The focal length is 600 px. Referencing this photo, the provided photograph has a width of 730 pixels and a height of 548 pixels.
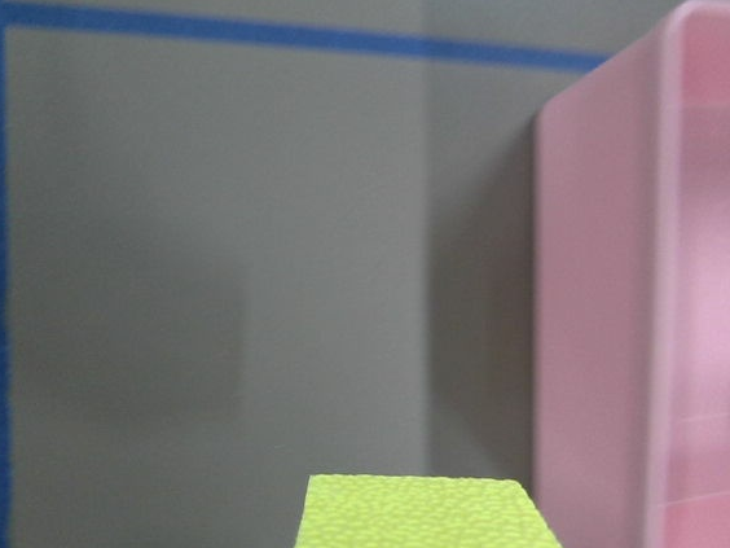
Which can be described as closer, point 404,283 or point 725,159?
point 404,283

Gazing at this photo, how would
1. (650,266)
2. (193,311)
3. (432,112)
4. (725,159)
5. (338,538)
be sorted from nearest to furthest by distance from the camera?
(338,538) < (650,266) < (193,311) < (432,112) < (725,159)

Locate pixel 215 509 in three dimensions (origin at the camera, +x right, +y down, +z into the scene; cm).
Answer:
(-6.9, 10.9, 27.7)

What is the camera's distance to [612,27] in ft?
1.023

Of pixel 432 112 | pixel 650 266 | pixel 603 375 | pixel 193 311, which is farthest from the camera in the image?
pixel 432 112

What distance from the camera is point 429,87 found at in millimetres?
290

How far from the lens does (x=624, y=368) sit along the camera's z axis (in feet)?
0.756

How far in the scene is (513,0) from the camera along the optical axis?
0.979ft

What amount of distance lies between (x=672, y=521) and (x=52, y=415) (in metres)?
0.329

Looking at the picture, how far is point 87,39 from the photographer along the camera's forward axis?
0.254m

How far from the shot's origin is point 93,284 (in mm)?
259

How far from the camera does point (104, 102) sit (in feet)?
0.842

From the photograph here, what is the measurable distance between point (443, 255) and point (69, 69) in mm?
183

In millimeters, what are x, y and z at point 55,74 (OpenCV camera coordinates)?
(-128, -82, 252)

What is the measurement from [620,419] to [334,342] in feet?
0.424

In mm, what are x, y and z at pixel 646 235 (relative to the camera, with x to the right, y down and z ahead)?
(102, -14, 216)

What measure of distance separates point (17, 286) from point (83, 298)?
2.6 centimetres

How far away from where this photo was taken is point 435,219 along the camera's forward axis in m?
0.294

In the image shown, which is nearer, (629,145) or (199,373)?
(629,145)

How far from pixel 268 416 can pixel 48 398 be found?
94mm

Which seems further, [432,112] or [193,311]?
[432,112]

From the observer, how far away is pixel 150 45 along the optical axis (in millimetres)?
260

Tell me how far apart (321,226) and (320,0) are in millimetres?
102
